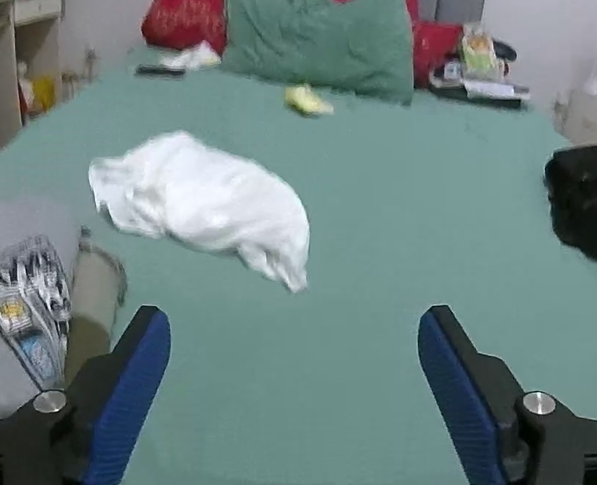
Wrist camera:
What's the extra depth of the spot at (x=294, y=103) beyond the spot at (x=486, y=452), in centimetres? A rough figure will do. The depth offset of the spot at (x=294, y=103) relative to the spot at (x=486, y=452) is 105 centimeters.
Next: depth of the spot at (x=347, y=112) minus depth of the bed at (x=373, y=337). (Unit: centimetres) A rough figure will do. The spot at (x=347, y=112) is more remote from the camera than the bed at (x=373, y=337) by 65 centimeters.
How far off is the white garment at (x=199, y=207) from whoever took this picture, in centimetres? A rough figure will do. Seen from the camera, the white garment at (x=199, y=207) lies at a depth of 63 centimeters.
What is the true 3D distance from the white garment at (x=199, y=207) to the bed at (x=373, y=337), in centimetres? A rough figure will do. The bed at (x=373, y=337) lies at a distance from the white garment at (x=199, y=207) of about 30 centimeters.
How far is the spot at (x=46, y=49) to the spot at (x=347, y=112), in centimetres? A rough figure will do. The estimated distance from the spot at (x=347, y=112) to the spot at (x=46, y=49) is 152 centimeters.
